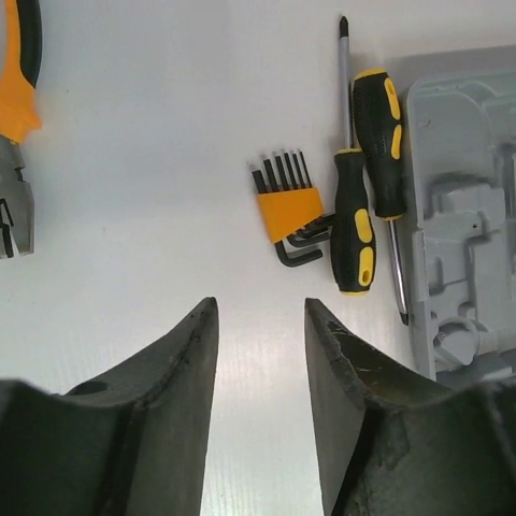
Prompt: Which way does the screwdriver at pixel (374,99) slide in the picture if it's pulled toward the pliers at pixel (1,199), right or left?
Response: left

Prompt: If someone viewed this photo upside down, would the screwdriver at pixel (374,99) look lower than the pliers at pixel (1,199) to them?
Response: yes

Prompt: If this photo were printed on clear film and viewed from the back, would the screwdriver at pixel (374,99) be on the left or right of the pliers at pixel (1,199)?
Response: left

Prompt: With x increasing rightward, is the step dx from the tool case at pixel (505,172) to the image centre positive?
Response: no

